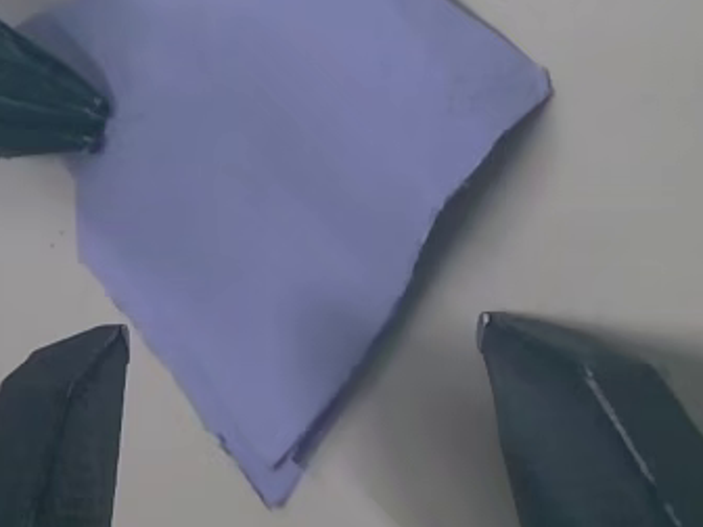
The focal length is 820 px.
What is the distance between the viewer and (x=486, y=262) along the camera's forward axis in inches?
4.14

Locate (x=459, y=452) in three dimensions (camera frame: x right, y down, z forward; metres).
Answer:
(0.013, 0.024, 0.106)

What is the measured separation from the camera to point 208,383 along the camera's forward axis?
136mm

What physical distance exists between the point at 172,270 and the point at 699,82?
3.53 inches

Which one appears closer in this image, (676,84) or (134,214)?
(676,84)

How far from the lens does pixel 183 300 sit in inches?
5.62

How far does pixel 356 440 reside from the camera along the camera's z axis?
4.59 inches

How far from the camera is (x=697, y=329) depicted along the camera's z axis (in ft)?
0.298

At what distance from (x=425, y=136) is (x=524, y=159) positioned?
0.014m

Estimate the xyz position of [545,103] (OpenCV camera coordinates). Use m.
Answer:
(0.023, -0.019, 0.102)

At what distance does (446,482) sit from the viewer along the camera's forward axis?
0.352ft

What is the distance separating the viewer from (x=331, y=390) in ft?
0.390

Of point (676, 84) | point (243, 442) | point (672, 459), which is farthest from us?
point (243, 442)

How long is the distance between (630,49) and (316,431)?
0.217 feet

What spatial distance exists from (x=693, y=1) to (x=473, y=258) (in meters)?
0.037

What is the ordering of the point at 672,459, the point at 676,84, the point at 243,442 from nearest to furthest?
1. the point at 672,459
2. the point at 676,84
3. the point at 243,442

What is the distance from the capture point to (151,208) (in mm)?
153

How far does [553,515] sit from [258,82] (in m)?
0.080

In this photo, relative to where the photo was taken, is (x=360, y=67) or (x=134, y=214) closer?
(x=360, y=67)

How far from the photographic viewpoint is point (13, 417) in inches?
2.75

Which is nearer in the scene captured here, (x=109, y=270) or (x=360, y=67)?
(x=360, y=67)

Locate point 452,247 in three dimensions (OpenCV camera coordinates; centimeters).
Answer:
(1.3, -0.2, 10.8)
